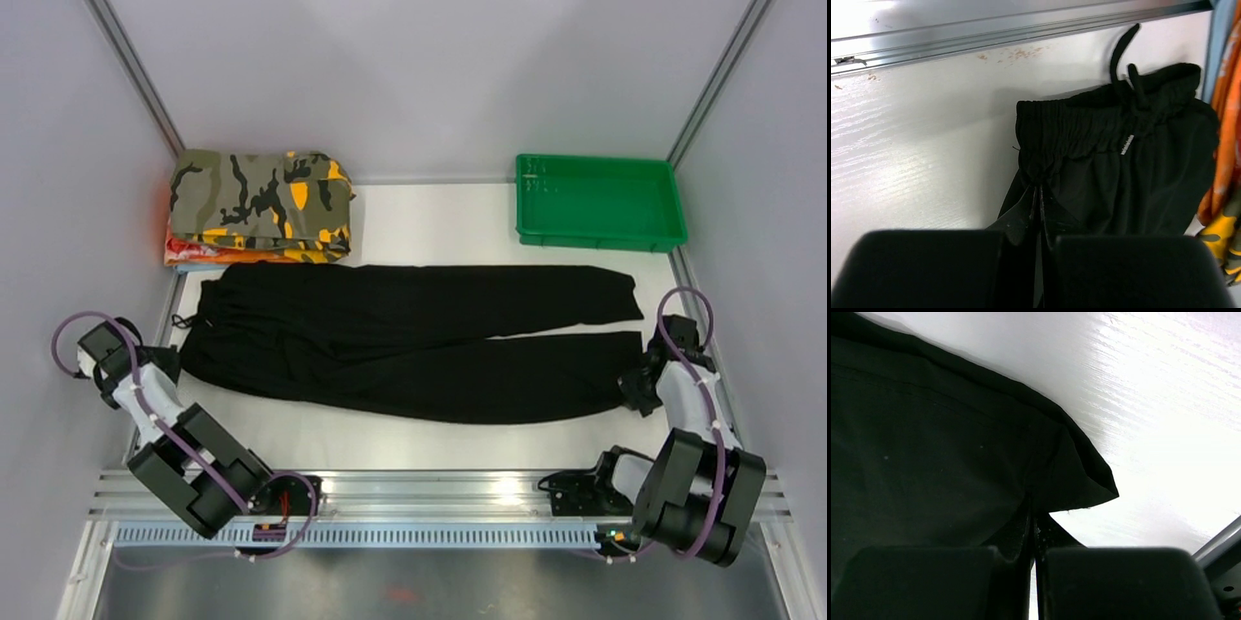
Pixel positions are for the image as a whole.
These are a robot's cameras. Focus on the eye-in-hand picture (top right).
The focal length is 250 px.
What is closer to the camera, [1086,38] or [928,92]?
[928,92]

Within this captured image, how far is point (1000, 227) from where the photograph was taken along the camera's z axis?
0.265 ft

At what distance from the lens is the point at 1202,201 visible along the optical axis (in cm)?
35.4

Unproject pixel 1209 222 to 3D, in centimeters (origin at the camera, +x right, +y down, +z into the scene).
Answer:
(23.9, 9.5, 34.9)

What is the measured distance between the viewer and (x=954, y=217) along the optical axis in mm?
208

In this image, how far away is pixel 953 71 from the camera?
16.8 centimetres

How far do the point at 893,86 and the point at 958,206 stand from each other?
4.04 inches

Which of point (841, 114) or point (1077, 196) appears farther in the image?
point (1077, 196)

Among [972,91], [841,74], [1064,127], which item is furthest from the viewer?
[1064,127]

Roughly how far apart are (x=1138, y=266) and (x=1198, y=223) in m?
0.434

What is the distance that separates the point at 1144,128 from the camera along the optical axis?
0.790 ft

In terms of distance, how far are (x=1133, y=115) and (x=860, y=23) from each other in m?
0.211

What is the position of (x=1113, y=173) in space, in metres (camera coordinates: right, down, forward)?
(0.071, 0.018, 0.240)

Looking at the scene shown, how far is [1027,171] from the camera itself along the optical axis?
202 mm

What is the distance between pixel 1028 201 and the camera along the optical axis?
0.358ft

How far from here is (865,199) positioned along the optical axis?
0.557 feet

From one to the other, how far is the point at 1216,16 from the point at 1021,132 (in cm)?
24.9
